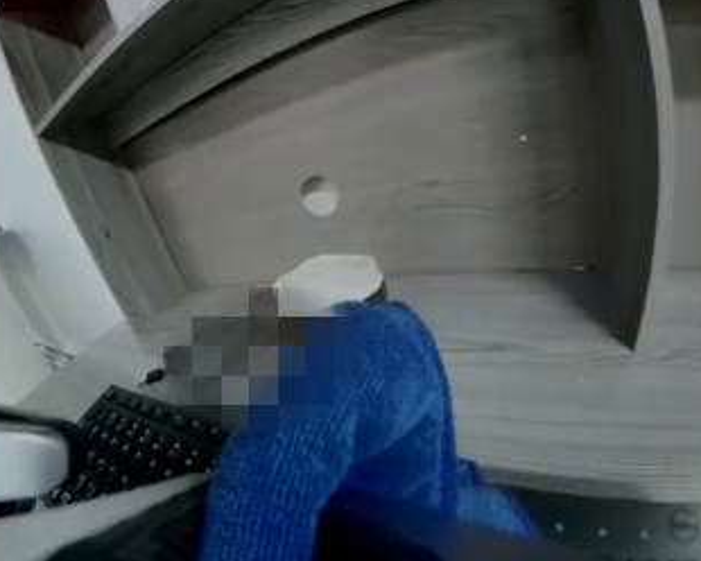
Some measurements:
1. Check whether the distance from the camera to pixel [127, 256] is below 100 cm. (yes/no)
Yes.
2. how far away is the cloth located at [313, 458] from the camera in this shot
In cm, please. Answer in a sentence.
The distance between the lens and the cloth located at [313, 458] is 6.8 cm.
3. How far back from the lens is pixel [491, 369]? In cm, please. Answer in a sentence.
From where the picture was taken, pixel [491, 369] is about 25.5 cm away.
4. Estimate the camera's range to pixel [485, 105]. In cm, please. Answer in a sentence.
The camera sees pixel [485, 105] at a depth of 31.3 cm.
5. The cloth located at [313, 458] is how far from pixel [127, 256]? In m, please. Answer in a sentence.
Pixel [127, 256] and the cloth located at [313, 458] sit about 0.534 m from each other.
